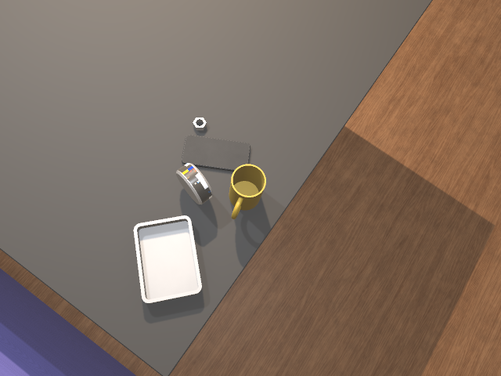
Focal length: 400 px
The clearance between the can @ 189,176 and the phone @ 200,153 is 2 cm.
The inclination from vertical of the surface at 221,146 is 90°.
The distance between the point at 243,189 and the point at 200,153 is 12 cm.
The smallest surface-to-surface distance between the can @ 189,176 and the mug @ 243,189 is 3 cm.
